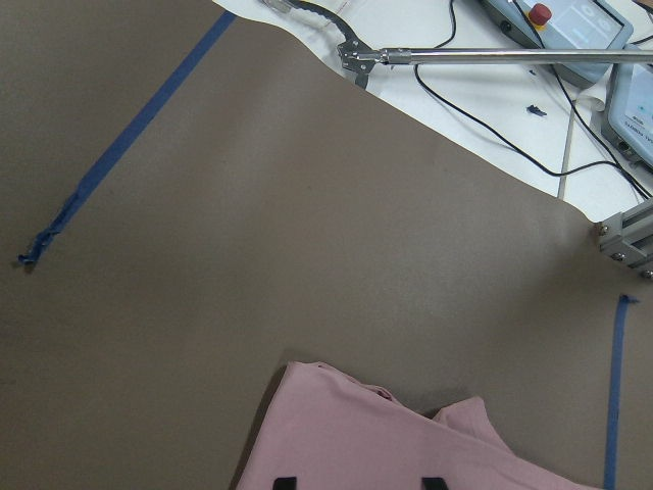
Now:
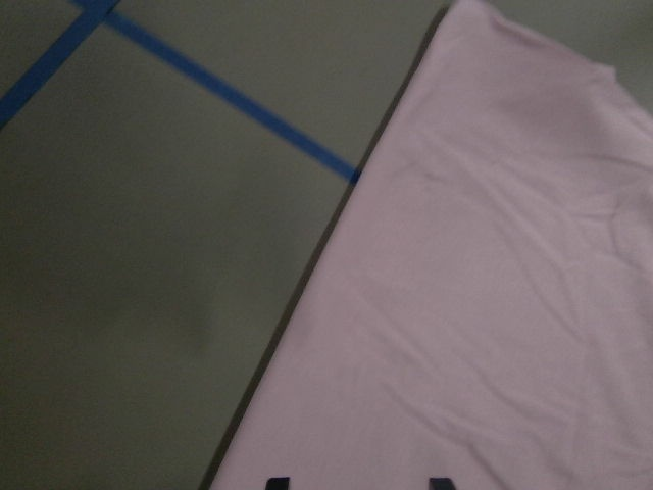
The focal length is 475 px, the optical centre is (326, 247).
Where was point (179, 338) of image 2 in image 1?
out of view
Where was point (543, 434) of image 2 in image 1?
out of view
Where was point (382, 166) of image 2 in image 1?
out of view
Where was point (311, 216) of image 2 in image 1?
out of view
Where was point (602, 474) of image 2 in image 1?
out of view
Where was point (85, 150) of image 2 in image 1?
out of view
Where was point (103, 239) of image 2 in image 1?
out of view
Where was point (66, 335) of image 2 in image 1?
out of view
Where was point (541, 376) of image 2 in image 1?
out of view
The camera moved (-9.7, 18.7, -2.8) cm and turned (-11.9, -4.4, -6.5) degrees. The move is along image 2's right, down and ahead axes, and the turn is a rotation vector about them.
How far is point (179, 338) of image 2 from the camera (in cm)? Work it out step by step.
In image 1: out of view, so can't triangulate
Depth by eye ~ 23.2 cm
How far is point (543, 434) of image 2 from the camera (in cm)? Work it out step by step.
In image 1: out of view, so can't triangulate
Depth by eye ~ 28.2 cm
